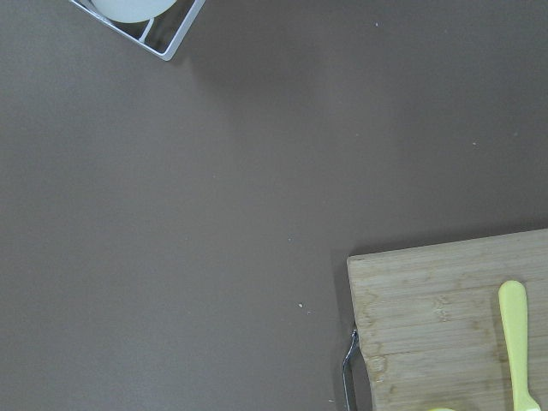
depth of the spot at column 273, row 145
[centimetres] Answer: about 35.8 centimetres
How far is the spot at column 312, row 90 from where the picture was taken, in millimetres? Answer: about 355 millimetres
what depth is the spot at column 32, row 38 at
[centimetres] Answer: about 36.9 centimetres
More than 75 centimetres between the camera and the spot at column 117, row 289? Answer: no
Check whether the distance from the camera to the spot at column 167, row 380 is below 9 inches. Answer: no
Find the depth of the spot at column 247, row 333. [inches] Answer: about 14.3 inches
